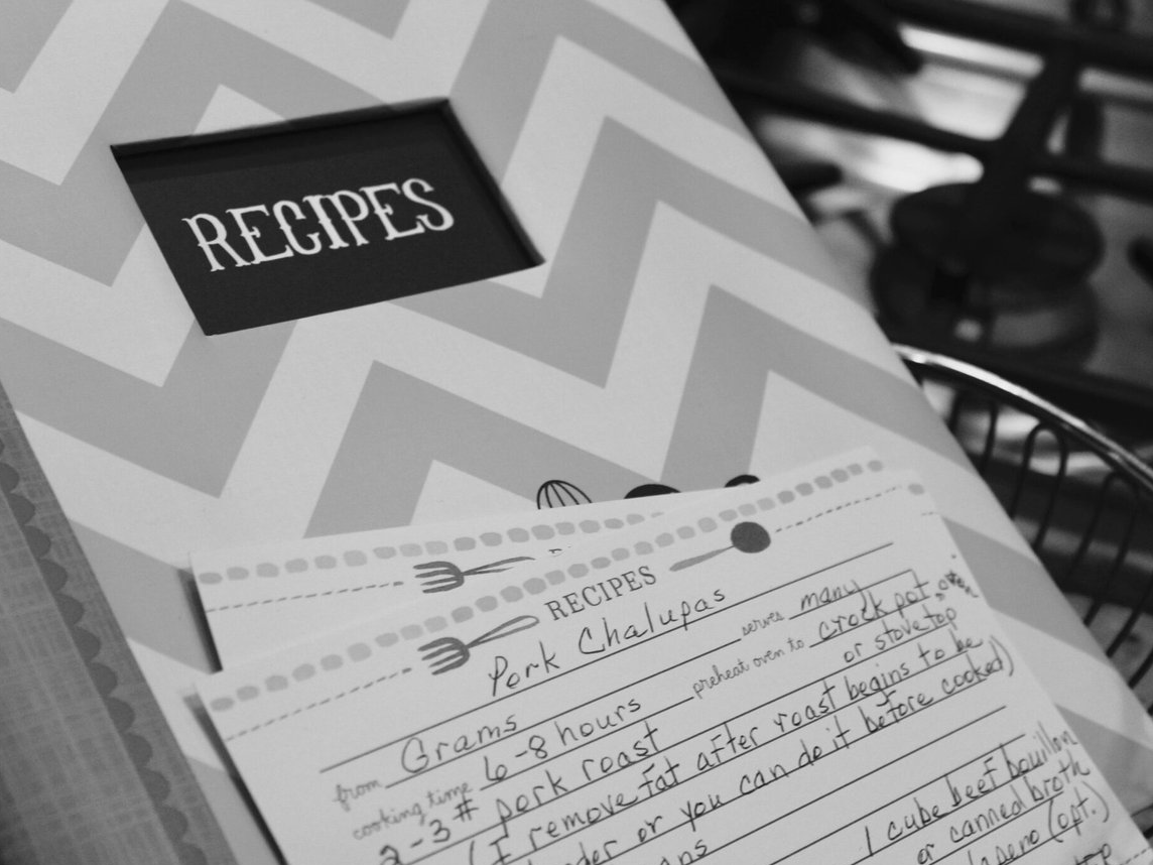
Prompt: Find the distance between the white paper card at x=384, y=572 and the black label plaque at x=323, y=215.
Response: about 9.3 centimeters

Prompt: Say the depth of the white paper card at x=384, y=572.
Response: about 39.6 centimeters

Prompt: How long would the black label plaque be if I held it up to a ruler?
Response: about 8.2 centimeters

